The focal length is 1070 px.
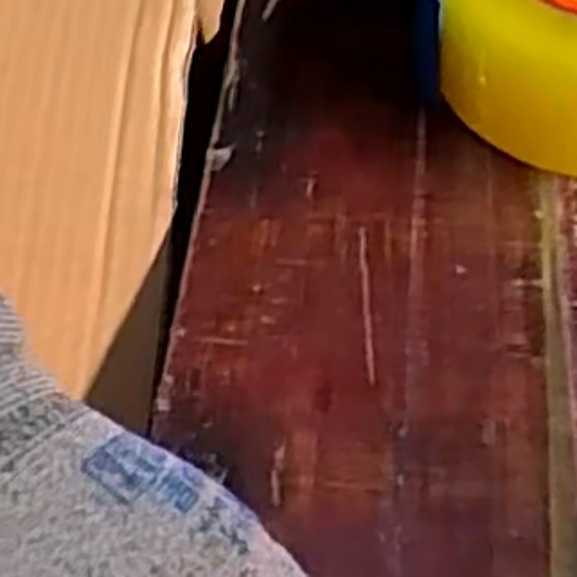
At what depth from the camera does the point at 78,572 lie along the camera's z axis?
0.22m

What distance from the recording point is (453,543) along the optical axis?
31.1 centimetres

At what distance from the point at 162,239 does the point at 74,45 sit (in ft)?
0.29

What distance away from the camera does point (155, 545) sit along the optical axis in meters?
0.22

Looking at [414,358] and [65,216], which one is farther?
[65,216]

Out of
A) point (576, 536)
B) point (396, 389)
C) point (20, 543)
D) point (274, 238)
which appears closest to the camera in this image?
point (20, 543)

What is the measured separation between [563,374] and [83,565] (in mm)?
178

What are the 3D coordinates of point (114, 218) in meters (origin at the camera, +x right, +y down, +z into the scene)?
(-0.064, -0.026, 0.399)

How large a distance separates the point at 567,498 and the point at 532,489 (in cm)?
1.0

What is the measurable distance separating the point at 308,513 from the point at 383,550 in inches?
0.99

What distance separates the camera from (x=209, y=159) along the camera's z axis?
404 millimetres

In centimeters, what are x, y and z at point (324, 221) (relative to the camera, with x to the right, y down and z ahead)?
(1.3, -2.4, 38.2)

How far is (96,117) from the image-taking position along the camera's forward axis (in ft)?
1.34

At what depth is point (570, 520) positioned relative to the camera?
311 mm

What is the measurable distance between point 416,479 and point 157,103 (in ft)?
0.58

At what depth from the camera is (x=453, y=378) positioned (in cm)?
34.2

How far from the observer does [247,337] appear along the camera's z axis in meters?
0.36

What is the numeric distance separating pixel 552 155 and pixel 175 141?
0.463 feet

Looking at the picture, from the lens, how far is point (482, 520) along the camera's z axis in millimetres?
314

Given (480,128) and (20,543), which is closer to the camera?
(20,543)

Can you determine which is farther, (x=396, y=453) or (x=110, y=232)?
(x=110, y=232)

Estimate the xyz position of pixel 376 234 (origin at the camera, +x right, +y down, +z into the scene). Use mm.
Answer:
(31, -19, 379)

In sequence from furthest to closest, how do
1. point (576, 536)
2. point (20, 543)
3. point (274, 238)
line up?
1. point (274, 238)
2. point (576, 536)
3. point (20, 543)
